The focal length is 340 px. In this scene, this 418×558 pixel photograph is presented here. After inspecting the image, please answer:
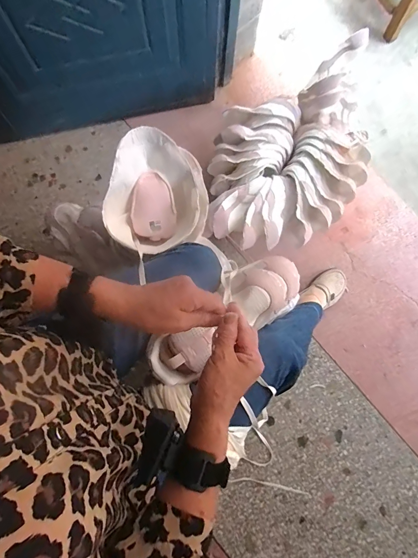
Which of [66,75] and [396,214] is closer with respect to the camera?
[66,75]

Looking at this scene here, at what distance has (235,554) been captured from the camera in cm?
87.2

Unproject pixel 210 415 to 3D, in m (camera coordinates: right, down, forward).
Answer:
(0.002, 0.136, 0.333)

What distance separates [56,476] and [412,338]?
3.519 feet

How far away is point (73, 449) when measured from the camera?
269 millimetres

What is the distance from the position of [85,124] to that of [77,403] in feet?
3.291

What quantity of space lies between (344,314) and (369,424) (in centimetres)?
31.5

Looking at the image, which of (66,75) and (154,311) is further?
(66,75)

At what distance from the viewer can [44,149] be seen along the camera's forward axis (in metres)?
1.057

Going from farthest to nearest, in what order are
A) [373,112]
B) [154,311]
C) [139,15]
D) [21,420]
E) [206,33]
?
[373,112], [206,33], [139,15], [154,311], [21,420]

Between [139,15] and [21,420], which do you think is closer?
[21,420]

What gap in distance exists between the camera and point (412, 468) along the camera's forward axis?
954 mm

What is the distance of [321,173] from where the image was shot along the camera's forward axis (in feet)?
3.019

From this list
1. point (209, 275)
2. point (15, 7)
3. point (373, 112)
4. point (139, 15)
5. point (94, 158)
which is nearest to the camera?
point (209, 275)

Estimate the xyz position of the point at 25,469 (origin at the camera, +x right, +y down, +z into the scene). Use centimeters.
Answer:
(-11.8, 12.2, 21.6)

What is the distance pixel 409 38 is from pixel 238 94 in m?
0.858

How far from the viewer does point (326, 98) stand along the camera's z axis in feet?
2.966

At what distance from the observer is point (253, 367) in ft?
1.168

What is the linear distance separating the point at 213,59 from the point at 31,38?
1.557ft

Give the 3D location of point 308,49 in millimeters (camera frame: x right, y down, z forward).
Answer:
(392, -908, 1326)

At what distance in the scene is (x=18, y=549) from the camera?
0.611 feet

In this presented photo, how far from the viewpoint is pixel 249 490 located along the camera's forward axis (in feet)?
2.944

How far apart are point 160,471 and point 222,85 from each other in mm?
1174
